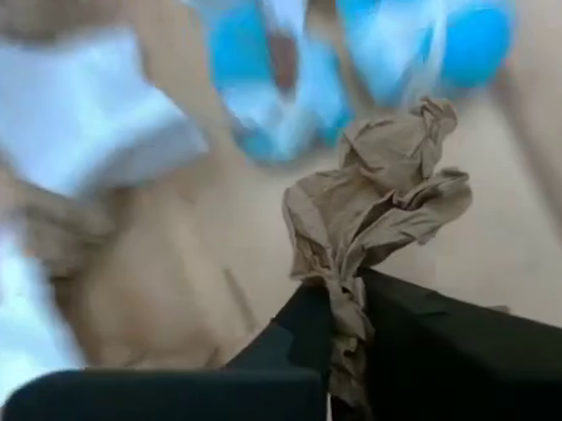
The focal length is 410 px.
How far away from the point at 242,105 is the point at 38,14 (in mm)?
101

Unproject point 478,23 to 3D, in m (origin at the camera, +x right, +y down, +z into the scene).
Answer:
(0.064, -0.061, 0.128)

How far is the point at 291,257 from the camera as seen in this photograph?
6.30 inches

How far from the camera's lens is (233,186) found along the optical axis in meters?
0.167

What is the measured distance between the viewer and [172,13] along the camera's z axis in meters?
0.181

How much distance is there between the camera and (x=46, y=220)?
6.47 inches

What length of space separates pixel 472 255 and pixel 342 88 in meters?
0.079

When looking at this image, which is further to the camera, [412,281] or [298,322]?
[412,281]

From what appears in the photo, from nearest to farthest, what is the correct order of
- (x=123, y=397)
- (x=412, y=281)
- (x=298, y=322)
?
1. (x=123, y=397)
2. (x=298, y=322)
3. (x=412, y=281)

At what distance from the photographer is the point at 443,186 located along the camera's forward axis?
0.334 ft

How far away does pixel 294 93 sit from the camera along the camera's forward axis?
0.141 metres

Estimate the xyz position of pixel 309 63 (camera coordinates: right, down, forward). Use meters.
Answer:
(0.010, -0.052, 0.143)

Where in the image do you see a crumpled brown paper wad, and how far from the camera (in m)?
(377, 201), 0.102 m

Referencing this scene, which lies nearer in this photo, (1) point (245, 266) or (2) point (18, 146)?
(2) point (18, 146)

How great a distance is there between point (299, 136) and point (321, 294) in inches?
2.85

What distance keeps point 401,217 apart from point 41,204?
143 millimetres

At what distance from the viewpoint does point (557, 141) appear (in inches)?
5.80

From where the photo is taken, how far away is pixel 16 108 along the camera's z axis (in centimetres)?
13.3
